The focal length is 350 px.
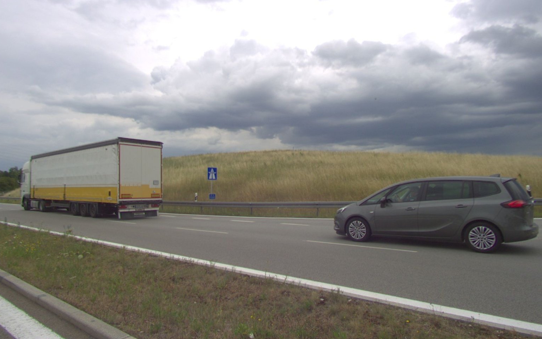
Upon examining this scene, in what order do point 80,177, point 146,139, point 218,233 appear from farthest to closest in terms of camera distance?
point 80,177 > point 146,139 > point 218,233

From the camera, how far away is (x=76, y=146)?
20.0 meters

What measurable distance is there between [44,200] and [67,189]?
665 centimetres

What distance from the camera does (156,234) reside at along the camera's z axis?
11.3m

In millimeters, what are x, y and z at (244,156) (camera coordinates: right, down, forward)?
(-4031, -1918, 52418)

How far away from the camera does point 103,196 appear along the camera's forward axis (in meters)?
17.6

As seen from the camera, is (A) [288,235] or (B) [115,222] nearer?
(A) [288,235]

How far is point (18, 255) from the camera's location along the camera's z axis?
733cm

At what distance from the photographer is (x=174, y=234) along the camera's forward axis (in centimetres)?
1146

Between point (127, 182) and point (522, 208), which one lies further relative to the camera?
point (127, 182)

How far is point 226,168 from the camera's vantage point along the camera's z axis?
42257mm

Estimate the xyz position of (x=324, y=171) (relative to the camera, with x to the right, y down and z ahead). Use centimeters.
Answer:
(471, 23, 3185)

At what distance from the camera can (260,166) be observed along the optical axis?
1561 inches

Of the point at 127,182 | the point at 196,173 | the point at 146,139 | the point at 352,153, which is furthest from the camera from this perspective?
the point at 352,153

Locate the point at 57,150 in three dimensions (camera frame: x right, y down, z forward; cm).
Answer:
(-1364, -119, 2153)

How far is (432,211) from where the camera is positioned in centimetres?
829

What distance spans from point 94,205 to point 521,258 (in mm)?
18328

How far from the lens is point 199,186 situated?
109 feet

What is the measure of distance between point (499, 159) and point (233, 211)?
25.6 metres

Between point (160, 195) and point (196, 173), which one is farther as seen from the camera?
point (196, 173)

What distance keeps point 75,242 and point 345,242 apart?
22.9 ft

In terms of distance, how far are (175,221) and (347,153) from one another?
32.8 m

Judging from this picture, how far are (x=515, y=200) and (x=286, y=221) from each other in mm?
10337
